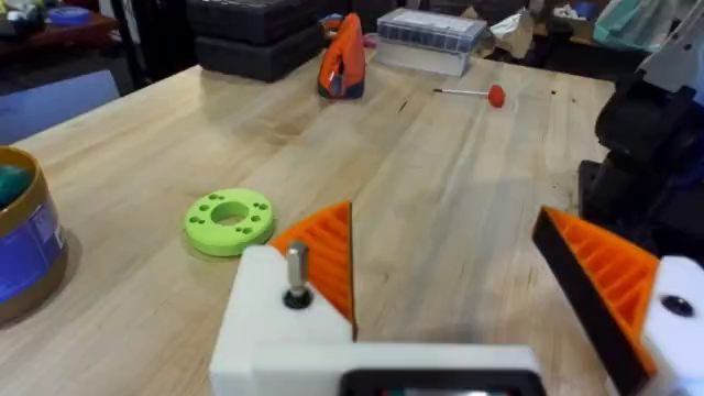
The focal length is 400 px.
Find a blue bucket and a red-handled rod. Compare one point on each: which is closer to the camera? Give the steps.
Blue bucket: pixel (22, 248), depth ≈ 29.7 cm
Red-handled rod: pixel (491, 95), depth ≈ 70.4 cm
Comparison: 29.7 < 70.4
Answer: blue bucket
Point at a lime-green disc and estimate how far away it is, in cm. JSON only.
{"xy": [229, 221], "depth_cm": 42.2}
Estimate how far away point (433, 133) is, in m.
0.610
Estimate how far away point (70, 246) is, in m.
0.387
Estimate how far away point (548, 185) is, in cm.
51.1
